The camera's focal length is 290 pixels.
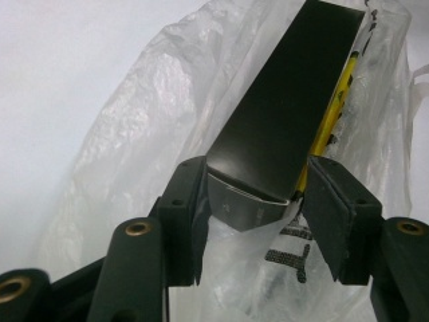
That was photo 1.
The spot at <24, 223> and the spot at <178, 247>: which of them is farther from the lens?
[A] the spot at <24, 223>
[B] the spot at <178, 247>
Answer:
[A] the spot at <24, 223>
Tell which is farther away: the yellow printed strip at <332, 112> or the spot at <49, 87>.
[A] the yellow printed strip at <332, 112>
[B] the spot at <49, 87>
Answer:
[B] the spot at <49, 87>
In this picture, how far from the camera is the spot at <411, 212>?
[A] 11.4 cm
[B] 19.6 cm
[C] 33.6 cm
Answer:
[B] 19.6 cm
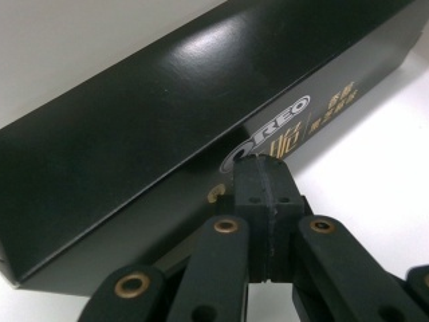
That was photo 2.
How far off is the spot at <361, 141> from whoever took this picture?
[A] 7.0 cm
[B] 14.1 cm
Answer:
[B] 14.1 cm
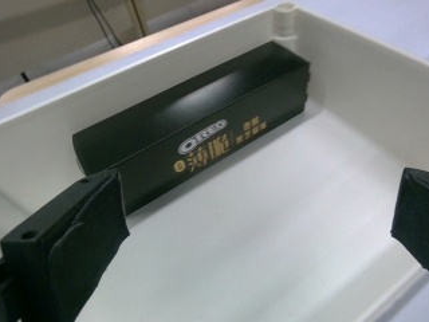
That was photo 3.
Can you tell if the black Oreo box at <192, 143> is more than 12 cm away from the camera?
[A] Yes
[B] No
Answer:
[A] Yes
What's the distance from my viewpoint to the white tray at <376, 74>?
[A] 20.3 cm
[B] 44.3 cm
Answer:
[A] 20.3 cm
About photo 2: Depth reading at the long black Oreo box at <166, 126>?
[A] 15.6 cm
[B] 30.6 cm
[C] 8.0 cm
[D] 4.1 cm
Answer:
[C] 8.0 cm
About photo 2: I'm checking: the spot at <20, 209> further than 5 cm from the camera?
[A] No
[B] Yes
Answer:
[B] Yes
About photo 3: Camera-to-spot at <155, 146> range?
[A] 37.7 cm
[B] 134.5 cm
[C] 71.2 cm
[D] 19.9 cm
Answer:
[D] 19.9 cm
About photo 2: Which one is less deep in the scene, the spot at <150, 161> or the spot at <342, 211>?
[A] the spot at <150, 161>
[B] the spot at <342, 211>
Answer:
[A] the spot at <150, 161>
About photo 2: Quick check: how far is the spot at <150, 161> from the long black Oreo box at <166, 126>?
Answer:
1.1 cm
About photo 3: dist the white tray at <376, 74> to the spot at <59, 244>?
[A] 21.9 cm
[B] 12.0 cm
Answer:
[A] 21.9 cm
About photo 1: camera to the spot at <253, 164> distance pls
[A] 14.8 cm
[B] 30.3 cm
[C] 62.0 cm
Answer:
[A] 14.8 cm
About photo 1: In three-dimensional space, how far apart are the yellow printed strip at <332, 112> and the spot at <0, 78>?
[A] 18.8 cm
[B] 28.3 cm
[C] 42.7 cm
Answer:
[B] 28.3 cm
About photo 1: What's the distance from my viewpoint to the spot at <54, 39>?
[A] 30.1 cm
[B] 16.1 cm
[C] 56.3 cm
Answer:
[A] 30.1 cm
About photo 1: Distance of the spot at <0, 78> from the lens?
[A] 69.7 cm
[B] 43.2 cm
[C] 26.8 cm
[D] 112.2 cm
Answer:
[C] 26.8 cm
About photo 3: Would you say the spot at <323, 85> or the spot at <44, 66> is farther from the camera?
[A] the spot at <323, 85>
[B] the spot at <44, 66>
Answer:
[B] the spot at <44, 66>
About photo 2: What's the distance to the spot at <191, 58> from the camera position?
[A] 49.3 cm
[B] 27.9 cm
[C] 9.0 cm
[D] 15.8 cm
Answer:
[C] 9.0 cm
